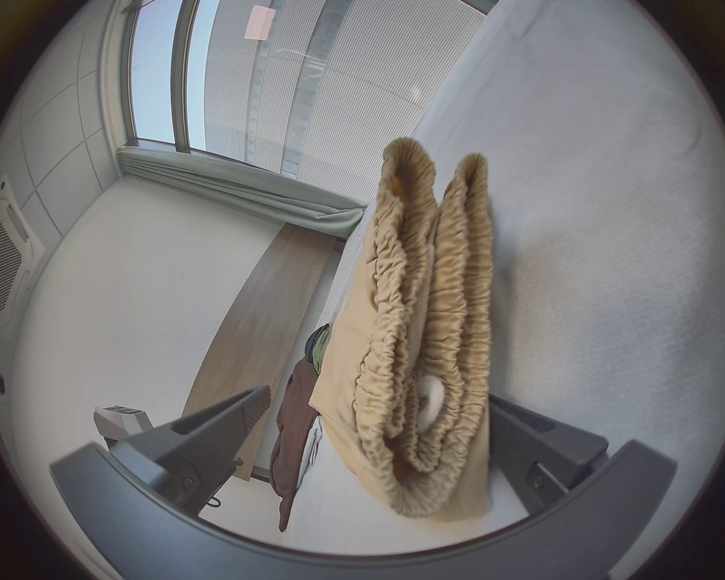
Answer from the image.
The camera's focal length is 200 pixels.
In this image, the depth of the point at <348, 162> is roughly 42.0 inches.
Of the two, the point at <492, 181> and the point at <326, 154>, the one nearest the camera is the point at <492, 181>.
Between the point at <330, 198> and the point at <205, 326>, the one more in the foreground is the point at <205, 326>.
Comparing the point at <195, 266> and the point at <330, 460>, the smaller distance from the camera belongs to the point at <330, 460>.
